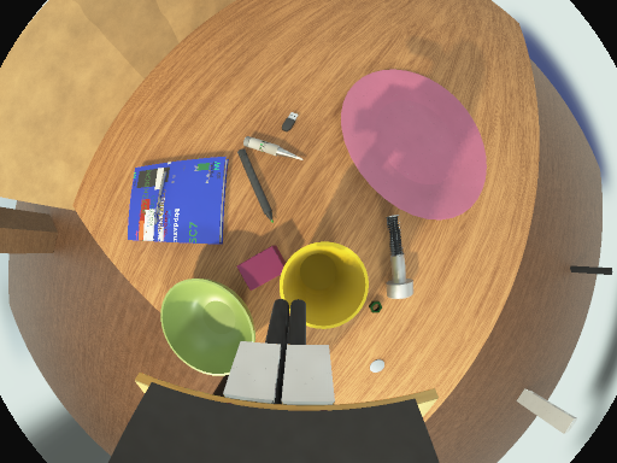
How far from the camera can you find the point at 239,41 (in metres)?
0.31

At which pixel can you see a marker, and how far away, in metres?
[256,183], 0.283 metres

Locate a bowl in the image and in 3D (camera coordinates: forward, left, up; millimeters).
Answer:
(206, 324), at (279, 152, -139)

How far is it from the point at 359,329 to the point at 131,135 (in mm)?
535

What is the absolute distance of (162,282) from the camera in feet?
0.94

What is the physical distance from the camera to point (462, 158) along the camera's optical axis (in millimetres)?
295

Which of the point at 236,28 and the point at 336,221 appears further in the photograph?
the point at 236,28

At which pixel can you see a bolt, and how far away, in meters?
(398, 264), 0.263 meters

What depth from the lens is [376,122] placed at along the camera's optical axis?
298 mm

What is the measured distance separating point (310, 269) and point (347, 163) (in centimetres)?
15.8

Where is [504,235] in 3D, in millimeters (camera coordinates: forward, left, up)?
(296, -373, -8)

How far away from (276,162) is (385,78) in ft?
0.78

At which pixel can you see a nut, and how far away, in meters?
(371, 305), 0.279 meters

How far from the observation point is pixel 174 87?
0.999ft

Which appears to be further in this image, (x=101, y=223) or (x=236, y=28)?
(x=236, y=28)

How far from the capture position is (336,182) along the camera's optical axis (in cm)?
29.6

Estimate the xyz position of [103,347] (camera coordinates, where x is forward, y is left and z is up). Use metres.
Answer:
(1.065, 1.761, -0.997)

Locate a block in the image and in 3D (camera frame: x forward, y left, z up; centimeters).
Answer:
(262, 267), at (25.4, 5.6, -4.3)

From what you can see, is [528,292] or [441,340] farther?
[528,292]

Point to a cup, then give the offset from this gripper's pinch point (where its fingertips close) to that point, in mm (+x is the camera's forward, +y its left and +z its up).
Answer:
(325,283), offset (142, -36, -16)

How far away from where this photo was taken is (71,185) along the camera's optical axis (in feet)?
0.88

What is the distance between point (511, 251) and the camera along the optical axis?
11.58 inches

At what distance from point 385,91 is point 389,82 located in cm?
2.2
